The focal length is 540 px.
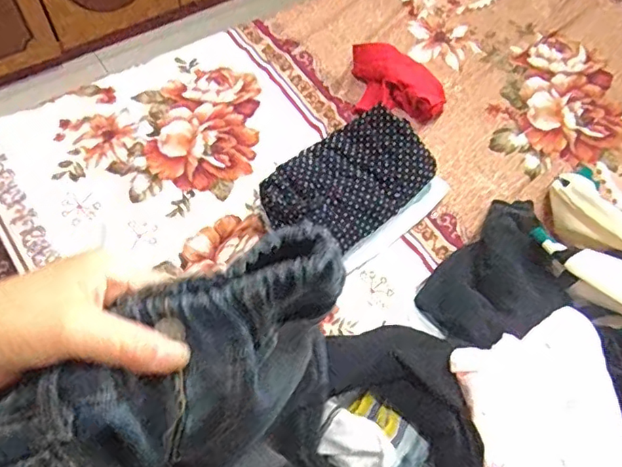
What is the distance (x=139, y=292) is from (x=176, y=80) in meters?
0.71

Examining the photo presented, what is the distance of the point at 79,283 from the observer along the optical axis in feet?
0.90

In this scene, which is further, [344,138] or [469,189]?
[469,189]

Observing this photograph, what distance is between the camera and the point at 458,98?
94.2cm

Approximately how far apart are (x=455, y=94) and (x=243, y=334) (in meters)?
0.77

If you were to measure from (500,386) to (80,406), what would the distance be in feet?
1.52

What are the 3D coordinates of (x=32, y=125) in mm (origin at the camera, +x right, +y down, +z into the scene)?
(-439, -170, 857)

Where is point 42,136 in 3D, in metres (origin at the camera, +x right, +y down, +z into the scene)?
(-0.418, -0.150, 0.846)

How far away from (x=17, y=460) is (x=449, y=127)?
0.81 m

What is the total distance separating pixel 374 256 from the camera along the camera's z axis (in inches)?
31.74

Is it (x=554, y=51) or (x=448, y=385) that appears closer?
(x=448, y=385)

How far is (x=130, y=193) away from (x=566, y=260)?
1.996ft

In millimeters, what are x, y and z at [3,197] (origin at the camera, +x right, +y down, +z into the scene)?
(-440, -52, 780)

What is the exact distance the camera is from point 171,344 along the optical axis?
0.28 m

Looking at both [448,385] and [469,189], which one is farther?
[469,189]

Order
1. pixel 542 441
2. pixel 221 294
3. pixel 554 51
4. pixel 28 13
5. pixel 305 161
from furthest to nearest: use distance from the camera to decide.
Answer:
pixel 28 13
pixel 554 51
pixel 305 161
pixel 542 441
pixel 221 294

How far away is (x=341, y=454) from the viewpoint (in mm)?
586

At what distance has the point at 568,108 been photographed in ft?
3.17

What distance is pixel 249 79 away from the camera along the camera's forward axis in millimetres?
917

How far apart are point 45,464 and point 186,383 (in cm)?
7.7

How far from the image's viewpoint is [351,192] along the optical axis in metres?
0.75

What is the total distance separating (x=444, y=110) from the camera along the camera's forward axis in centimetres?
92.6

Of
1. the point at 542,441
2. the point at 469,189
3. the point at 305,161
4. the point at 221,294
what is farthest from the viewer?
the point at 469,189
